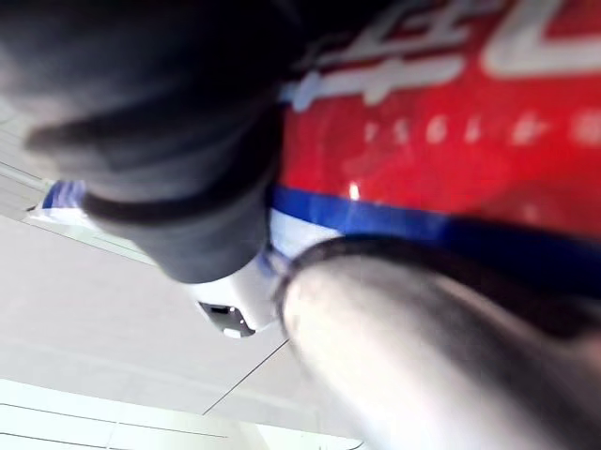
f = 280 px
### Give the depth of the spot at (403, 114) relative to the camera. Answer in centimeters.
6.5 cm.

### Give the depth of the spot at (331, 307) relative to the camera. Answer in centimeters.
7.7 cm.

### Give the depth of the spot at (317, 191) relative to the camera. Answer in centimeters.
6.6 cm.

### Give the depth of the spot at (300, 83) relative to the camera. Answer in centimeters.
6.2 cm.

### Give the depth of the spot at (154, 176) relative to the camera. Answer in centimeters.
7.2 cm.

